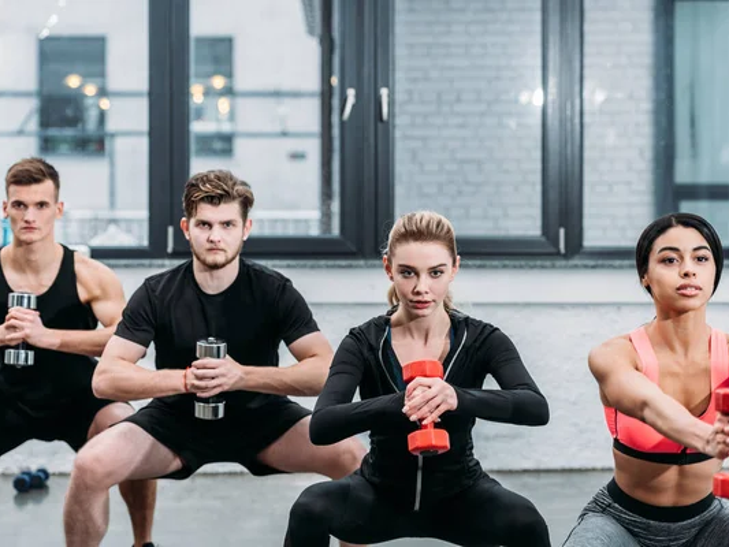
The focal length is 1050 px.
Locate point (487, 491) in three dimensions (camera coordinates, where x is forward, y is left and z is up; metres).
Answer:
(2.49, -0.29, -0.52)

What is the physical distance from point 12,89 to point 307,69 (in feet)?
4.90

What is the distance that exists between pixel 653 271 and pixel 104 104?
356 cm

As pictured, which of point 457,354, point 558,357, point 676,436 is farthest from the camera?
point 558,357

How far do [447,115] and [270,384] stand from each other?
8.15 ft

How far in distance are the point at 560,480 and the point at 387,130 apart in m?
1.77

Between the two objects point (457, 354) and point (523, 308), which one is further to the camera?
point (523, 308)

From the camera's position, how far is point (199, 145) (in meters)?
4.99

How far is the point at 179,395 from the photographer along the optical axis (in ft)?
10.2

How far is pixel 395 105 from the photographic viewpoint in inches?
196

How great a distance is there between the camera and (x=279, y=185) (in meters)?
5.19

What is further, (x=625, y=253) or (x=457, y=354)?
(x=625, y=253)

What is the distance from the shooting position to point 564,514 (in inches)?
153

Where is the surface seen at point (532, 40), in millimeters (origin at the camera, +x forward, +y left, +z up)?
(4987, -800, 1108)

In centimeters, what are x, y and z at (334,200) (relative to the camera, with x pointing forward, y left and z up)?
(501, 14, 35)

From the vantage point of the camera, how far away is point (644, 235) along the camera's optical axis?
235cm

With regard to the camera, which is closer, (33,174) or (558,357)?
(33,174)

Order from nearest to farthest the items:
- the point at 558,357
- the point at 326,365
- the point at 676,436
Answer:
the point at 676,436 → the point at 326,365 → the point at 558,357

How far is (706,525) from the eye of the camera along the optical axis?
2.28 m

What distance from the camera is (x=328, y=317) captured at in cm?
478

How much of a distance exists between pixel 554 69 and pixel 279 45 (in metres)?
1.34

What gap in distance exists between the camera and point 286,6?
5095mm

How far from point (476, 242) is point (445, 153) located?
524 millimetres
